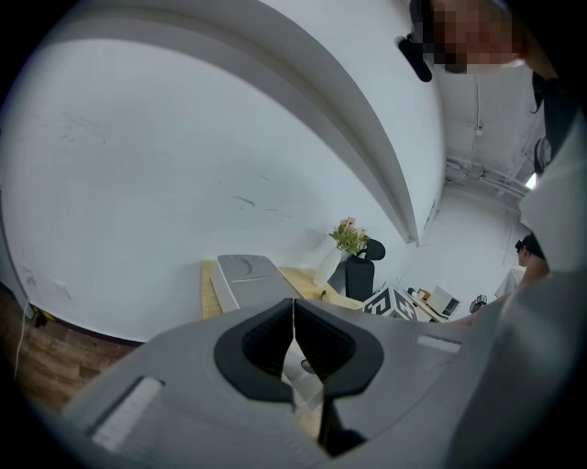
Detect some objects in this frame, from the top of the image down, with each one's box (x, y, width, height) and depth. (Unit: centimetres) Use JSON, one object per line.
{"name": "pink flower bouquet", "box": [329, 217, 41, 39], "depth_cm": 59.2}
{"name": "white vase", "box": [313, 247, 30, 41], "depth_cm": 63.9}
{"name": "black and white cube", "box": [362, 288, 56, 33], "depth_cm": 15.1}

